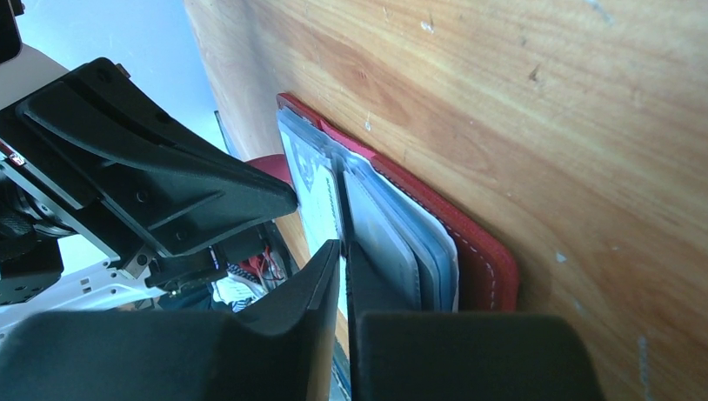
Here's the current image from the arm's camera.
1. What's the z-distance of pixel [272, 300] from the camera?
About 8.5 cm
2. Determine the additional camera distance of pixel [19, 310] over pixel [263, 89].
About 15.4 cm
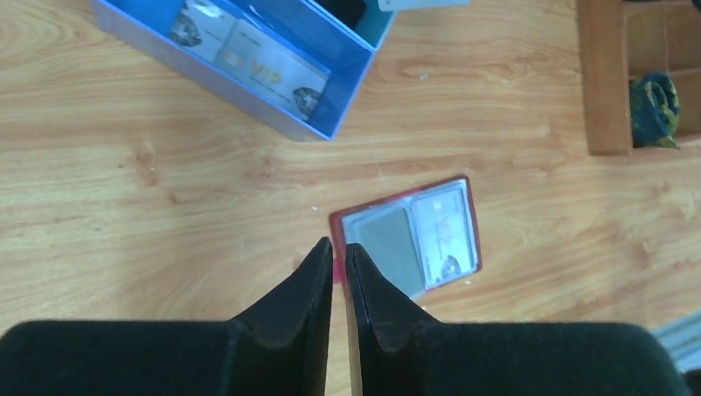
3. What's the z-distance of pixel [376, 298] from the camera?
About 9.2 cm
